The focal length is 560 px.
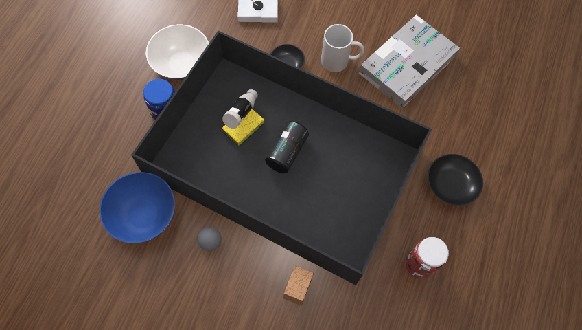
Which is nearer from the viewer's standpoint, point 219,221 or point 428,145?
point 219,221

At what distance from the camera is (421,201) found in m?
1.407

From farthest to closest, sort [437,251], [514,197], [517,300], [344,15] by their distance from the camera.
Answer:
[344,15] > [514,197] > [517,300] > [437,251]

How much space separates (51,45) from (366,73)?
88.1cm

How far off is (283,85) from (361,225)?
0.435 metres

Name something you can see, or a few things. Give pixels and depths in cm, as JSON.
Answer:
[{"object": "box", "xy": [408, 61], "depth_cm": 151.5}, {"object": "jar", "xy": [157, 95], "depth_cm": 139.2}, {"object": "sponge", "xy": [244, 128], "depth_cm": 144.4}]

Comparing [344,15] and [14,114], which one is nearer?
[14,114]

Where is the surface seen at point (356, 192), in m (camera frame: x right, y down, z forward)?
(0.165, 0.070, 1.409)

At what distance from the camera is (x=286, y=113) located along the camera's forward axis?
4.893 ft

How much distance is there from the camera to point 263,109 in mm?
1494

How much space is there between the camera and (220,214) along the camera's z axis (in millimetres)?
1376

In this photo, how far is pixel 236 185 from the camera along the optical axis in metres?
1.410

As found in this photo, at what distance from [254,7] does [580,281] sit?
1.109 m

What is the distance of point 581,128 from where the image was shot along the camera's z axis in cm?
149.7

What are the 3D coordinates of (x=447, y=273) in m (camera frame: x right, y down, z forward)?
(0.374, 0.261, 1.338)

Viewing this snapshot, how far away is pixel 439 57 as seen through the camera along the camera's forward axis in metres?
1.522

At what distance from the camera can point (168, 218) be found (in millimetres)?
1344

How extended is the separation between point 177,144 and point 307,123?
0.346m
